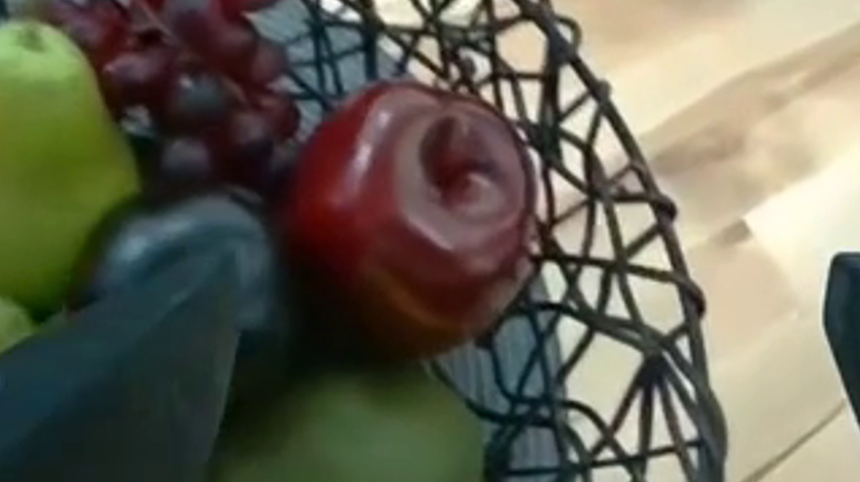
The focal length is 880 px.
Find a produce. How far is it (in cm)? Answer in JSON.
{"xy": [412, 212], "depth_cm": 22.4}
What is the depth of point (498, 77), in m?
0.279
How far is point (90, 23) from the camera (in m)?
0.260
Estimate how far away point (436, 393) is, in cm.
24.4
